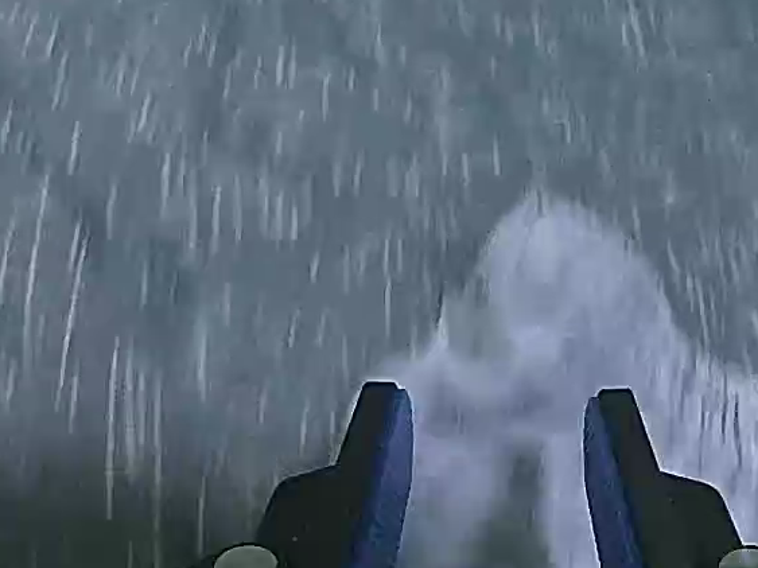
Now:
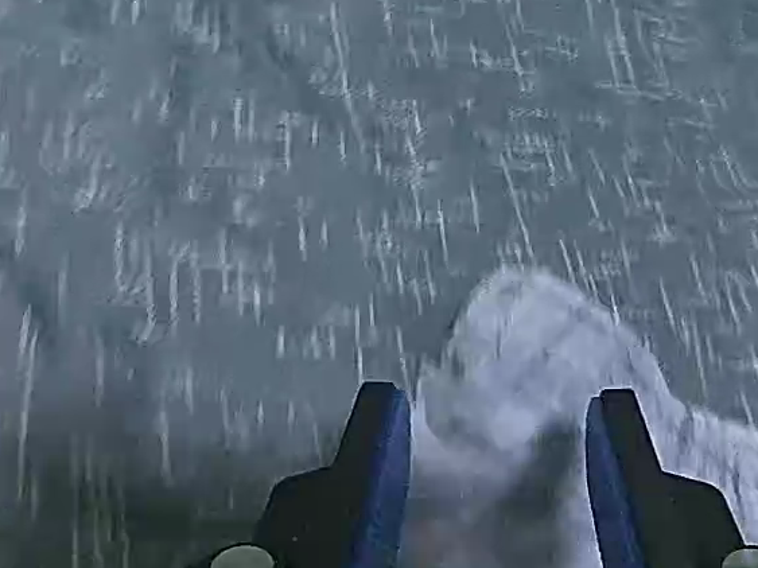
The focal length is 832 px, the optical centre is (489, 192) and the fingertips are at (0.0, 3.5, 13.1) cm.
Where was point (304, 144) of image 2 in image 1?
[341, 93]
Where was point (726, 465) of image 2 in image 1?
[726, 414]
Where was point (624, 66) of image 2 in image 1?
[636, 45]
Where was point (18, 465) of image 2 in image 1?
[59, 370]
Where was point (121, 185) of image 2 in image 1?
[170, 117]
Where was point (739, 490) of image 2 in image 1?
[739, 445]
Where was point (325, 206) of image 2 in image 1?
[358, 148]
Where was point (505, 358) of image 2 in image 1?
[525, 280]
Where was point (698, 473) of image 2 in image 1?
[698, 444]
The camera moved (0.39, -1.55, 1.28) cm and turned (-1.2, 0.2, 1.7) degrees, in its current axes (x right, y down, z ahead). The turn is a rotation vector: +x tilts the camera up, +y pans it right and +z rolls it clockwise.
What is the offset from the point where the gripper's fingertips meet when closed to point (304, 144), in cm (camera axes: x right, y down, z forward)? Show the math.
Match in image 1: (341, 93)
Lens distortion: small
Corrected for the turn = (341, 93) rotated by (1.2, -0.2, -1.7) degrees = (334, 80)
Shift in y = 80 − 144 = -64 px
Pixels from centre = 80 − 192 = -112 px
Depth = (focal length × move down − pixels from centre × move ahead) ÷ shift = (832 × (-1.55) − (-112) × 1.28) ÷ (-64) = (-1289.6 − (-143.36)) ÷ (-64) = -1146.24 ÷ (-64) = 17.9 cm
Right of the camera = (x − centre x) × depth ÷ focal length = (304 − 489) × 17.9 ÷ 832 = -4.0 cm
Down from the camera = (y − centre y) × depth ÷ focal length = (144 − 192) × 17.9 ÷ 832 = -1.0 cm
Offset = (right, down, depth) − fingertips = (-4.0, -1.0, 17.9) − (0.0, 3.5, 13.1) = (-4.0, -4.5, 4.8) cm
Between the fingers? no
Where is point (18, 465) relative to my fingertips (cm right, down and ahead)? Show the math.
Match in image 1: (59, 370)
Lens distortion: too large to triangulate
Depth by eye ≈ 11.8 cm
Right of the camera ≈ -7.9 cm
Down from the camera ≈ 4.6 cm
Offset = (right, down, depth) − fingertips = (-7.9, 4.6, 11.8) − (0.0, 3.5, 13.1) = (-7.9, 1.1, -1.3) cm
Between the fingers? no
